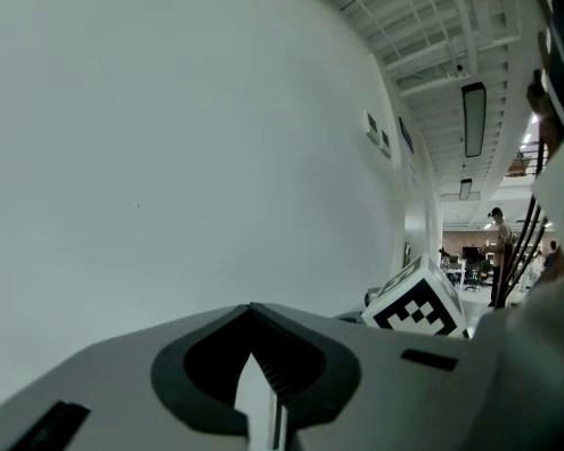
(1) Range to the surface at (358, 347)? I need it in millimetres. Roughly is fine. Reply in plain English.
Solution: Estimated at 59 mm.
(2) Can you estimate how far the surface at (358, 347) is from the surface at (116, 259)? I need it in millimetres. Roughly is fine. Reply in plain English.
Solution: About 186 mm.
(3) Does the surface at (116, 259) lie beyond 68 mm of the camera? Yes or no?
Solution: yes
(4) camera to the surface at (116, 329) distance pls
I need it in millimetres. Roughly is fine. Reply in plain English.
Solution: About 105 mm from the camera.
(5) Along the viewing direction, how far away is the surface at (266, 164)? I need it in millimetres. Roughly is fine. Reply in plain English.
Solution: It's roughly 221 mm from the lens.
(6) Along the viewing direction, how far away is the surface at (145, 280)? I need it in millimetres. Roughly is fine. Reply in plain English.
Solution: The surface at (145, 280) sits about 128 mm away.
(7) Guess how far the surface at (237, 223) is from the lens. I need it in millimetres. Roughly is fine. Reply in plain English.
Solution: Maybe 195 mm.
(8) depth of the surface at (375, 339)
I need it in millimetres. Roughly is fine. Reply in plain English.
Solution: Approximately 62 mm.
